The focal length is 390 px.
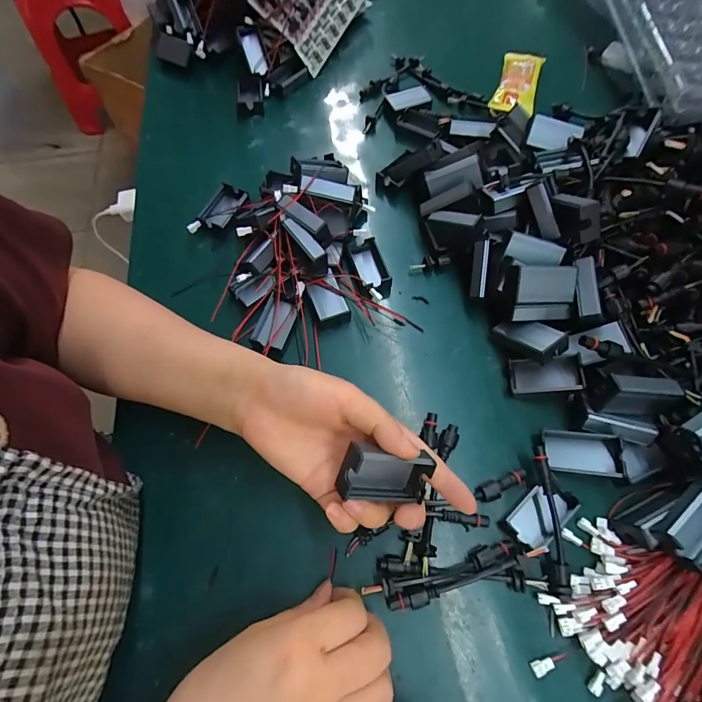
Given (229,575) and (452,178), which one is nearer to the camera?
(229,575)

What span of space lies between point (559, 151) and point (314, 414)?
341 mm

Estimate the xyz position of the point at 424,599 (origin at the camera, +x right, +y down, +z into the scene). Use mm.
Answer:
(48, 161, 254)

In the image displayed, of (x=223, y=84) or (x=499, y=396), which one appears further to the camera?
(x=223, y=84)

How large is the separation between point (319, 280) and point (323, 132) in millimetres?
226

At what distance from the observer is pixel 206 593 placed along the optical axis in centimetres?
26.3

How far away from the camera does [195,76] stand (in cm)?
51.0

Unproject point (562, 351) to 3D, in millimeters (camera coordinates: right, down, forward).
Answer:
(167, 1, 308)

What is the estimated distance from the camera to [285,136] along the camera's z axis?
0.46m

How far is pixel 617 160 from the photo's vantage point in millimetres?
346

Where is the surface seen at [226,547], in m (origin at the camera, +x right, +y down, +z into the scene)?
(-0.088, 0.139, 0.277)

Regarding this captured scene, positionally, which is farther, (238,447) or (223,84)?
(223,84)

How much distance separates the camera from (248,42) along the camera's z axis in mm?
495

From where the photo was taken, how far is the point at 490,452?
30.9 cm

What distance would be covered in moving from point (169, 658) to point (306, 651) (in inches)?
4.34

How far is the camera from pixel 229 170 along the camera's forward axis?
1.455 feet

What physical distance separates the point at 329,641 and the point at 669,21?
64.4 cm

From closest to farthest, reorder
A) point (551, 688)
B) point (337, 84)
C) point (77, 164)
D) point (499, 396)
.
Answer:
point (551, 688) < point (499, 396) < point (337, 84) < point (77, 164)

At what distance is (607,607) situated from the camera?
0.791ft

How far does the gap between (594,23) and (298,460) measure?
74.0cm

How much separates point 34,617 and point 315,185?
335 millimetres

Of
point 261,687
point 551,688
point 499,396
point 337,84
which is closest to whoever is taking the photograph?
point 261,687

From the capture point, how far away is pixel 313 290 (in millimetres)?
351
